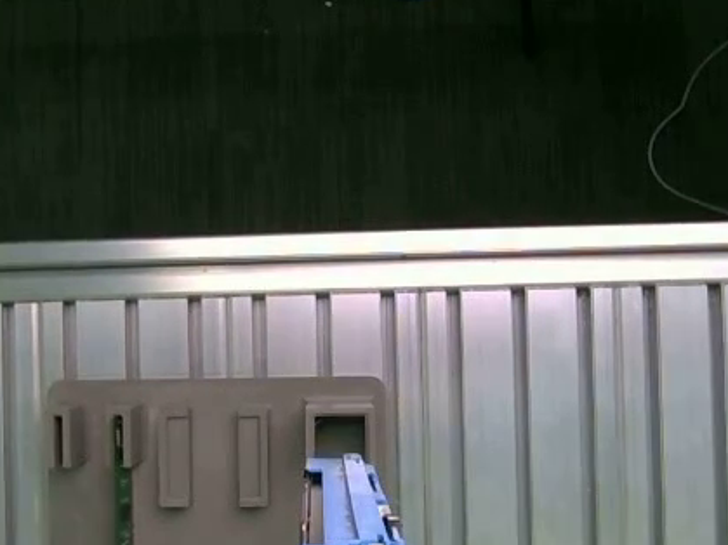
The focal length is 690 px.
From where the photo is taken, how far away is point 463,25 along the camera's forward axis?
130.0 cm

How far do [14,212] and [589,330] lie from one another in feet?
3.725

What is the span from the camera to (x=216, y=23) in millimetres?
1276

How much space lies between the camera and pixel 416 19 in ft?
4.250

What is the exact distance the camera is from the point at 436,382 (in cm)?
42.1

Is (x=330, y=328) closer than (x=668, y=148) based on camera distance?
Yes

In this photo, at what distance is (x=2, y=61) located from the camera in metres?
1.255

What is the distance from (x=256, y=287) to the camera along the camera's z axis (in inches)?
16.54

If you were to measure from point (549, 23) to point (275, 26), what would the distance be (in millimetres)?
500

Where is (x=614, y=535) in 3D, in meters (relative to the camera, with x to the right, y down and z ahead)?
(0.152, 0.160, 0.418)

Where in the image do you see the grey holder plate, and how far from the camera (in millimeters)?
(207, 497), 399 millimeters

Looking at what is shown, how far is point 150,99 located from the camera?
1259 millimetres

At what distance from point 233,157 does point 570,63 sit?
0.635m

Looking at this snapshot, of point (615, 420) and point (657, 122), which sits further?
point (657, 122)

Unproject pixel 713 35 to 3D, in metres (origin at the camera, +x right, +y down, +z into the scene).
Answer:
(0.631, -0.428, 1.326)

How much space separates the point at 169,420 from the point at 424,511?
164 mm

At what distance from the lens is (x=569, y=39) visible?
51.54 inches
